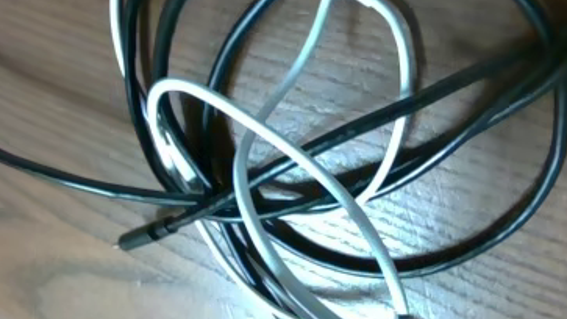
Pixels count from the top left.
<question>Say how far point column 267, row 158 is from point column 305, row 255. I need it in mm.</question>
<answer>37 millimetres</answer>
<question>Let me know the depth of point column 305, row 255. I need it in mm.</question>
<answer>181 millimetres</answer>
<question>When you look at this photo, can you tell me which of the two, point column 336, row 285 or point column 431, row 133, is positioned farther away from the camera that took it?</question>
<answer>point column 336, row 285</answer>
